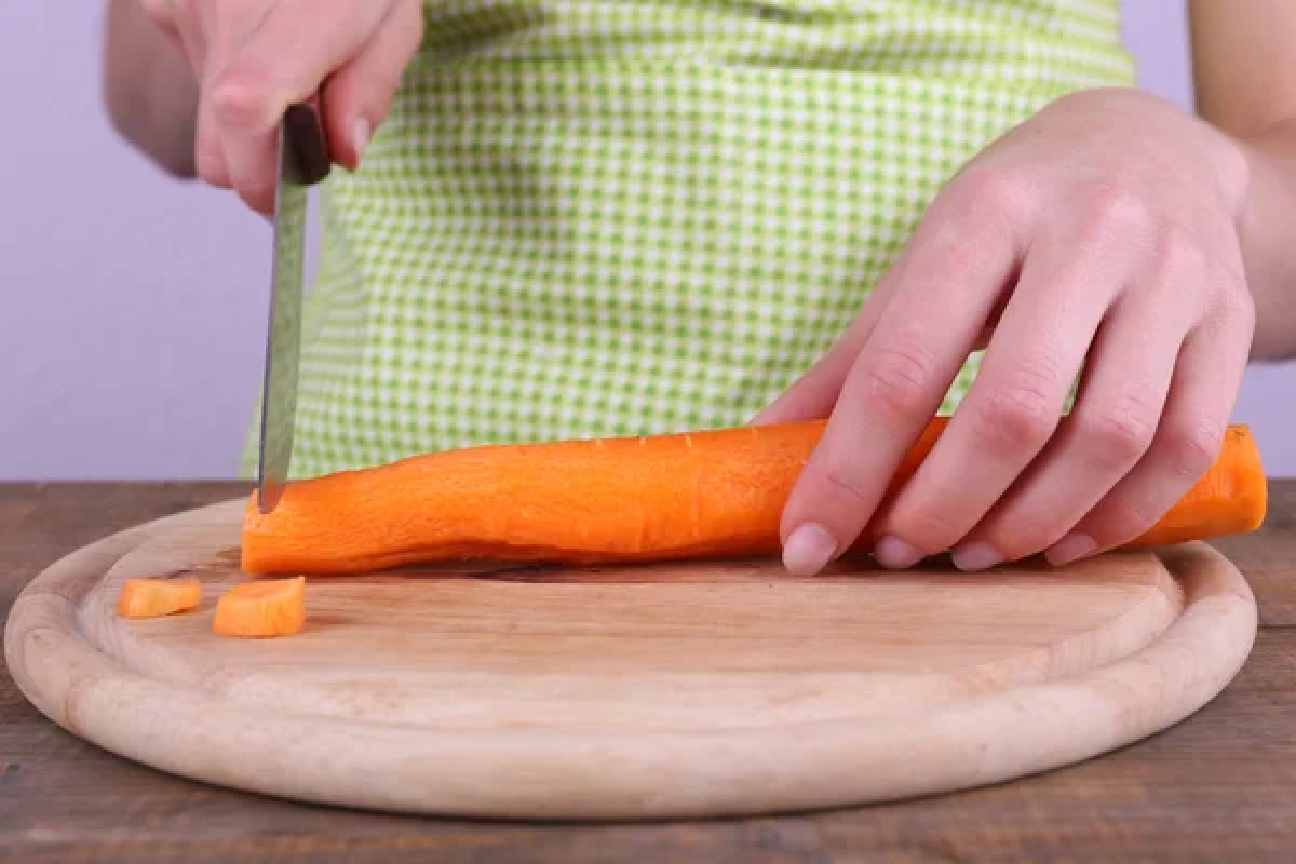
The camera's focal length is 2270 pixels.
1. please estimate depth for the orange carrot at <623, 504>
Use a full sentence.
Along the camera's viewing axis, the orange carrot at <623, 504> is 52.0 centimetres out.
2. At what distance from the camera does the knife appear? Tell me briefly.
The depth of the knife is 50.7 centimetres.
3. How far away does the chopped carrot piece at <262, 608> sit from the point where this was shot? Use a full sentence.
The estimated depth of the chopped carrot piece at <262, 608> from the camera is 45.8 centimetres.
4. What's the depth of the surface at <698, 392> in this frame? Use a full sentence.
The picture puts the surface at <698, 392> at a depth of 62.8 centimetres.
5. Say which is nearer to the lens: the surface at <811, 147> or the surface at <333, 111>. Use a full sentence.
Between the surface at <811, 147> and the surface at <333, 111>, the one closer to the camera is the surface at <333, 111>.
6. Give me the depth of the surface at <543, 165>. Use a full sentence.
Measured from the camera, the surface at <543, 165> is 63.3 centimetres away.
